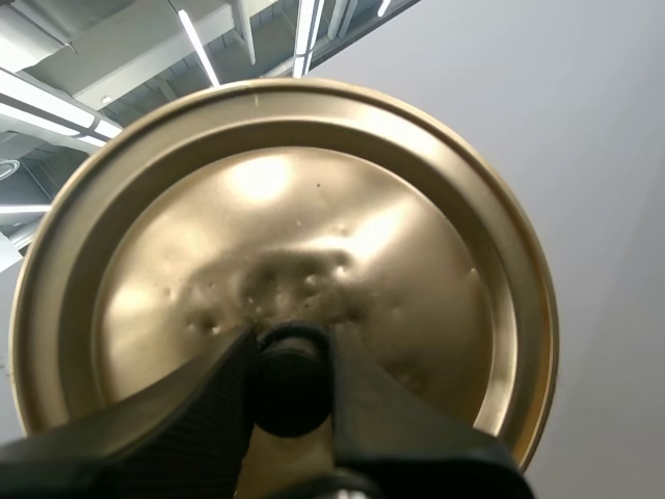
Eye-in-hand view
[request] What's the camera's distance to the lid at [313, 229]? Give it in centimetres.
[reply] That's 15.6 centimetres.
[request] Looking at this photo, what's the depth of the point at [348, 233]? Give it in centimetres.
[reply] Maybe 15.7 centimetres.
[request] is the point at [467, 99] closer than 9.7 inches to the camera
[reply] No.
